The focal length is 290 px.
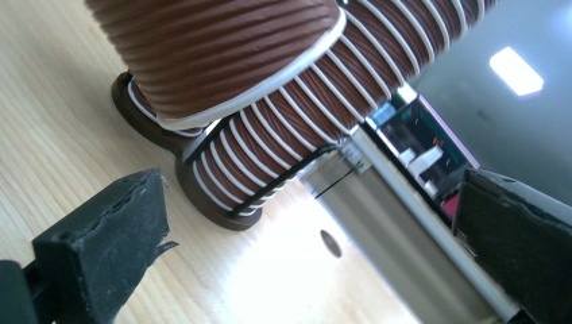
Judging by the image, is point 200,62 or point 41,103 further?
point 41,103

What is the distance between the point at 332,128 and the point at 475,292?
172.8 centimetres

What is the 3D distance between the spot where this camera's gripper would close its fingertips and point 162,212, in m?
0.05

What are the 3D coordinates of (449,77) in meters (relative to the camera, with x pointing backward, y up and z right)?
(-2.748, 0.804, 1.563)

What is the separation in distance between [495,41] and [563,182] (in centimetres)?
140.5

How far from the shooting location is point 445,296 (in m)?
1.55

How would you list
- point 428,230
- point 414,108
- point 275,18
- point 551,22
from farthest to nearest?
point 551,22 → point 414,108 → point 428,230 → point 275,18

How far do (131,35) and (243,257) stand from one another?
0.707 feet

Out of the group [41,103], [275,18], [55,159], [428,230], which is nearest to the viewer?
[275,18]

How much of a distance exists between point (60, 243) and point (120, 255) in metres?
0.02

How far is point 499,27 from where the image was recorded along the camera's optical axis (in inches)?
100.64

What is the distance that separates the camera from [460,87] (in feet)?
8.95

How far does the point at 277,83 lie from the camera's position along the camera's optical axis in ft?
0.31

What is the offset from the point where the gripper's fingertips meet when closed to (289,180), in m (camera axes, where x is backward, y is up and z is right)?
(-0.151, -0.007, -0.005)

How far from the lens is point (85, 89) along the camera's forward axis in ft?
0.85

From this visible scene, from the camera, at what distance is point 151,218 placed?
0.260ft

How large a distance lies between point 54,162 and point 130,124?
0.304 feet

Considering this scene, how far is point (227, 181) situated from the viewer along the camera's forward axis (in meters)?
0.26

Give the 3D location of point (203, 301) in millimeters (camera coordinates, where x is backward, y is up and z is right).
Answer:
(-200, -95, -56)

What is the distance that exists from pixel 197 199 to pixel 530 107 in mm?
3284

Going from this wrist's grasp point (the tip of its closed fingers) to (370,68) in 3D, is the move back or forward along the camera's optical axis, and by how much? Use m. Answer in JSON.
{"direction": "forward", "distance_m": 0.105}

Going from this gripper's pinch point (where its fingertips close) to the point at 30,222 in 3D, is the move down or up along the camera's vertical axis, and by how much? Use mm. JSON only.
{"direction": "down", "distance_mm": 23}

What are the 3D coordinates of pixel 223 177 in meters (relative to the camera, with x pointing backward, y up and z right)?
(-0.260, -0.013, -0.054)

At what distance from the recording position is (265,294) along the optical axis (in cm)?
25.3

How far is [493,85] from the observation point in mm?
2650

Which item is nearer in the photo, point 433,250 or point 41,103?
point 41,103

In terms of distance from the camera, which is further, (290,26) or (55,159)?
(55,159)
